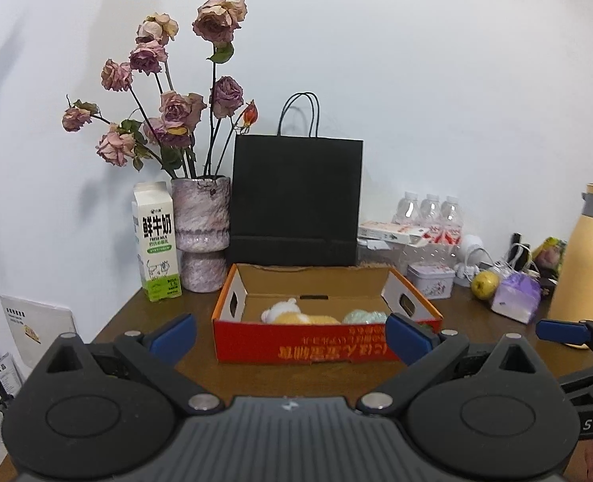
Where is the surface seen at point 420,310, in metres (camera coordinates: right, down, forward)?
(0.204, 0.115, 0.449)

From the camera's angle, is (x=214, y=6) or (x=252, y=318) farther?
(x=252, y=318)

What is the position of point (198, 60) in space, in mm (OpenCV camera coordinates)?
(-228, -427, 577)

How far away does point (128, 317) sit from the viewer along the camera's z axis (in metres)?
0.468

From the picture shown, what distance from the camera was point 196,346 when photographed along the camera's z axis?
0.414 meters

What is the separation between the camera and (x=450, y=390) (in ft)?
0.190

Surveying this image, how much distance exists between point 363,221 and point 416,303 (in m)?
0.276

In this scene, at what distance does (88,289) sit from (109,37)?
2.351ft

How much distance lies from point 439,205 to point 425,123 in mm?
211

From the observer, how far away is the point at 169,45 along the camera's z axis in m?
0.558

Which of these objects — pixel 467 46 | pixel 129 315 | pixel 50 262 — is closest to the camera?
pixel 129 315

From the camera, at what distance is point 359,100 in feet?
2.054

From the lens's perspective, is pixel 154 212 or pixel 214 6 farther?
pixel 154 212

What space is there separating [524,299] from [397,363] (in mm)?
343

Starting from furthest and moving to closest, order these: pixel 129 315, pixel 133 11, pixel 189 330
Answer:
1. pixel 133 11
2. pixel 129 315
3. pixel 189 330

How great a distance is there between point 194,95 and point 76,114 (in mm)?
251

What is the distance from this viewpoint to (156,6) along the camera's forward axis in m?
0.520

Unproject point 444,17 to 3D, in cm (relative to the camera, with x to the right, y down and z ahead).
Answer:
(41.1, -61.7, 56.4)

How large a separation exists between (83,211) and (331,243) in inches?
25.69

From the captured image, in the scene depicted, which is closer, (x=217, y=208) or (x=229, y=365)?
(x=229, y=365)

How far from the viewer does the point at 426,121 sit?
64.4 centimetres

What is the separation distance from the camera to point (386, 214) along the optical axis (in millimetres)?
699

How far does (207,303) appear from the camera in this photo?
555 mm
